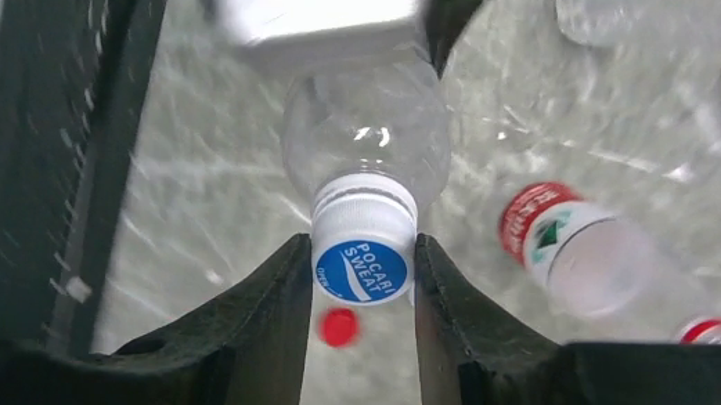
[request] Not the length, the width: how wide is the red cap at (338, 329) in centimeters?
[reply] About 3.0 cm.
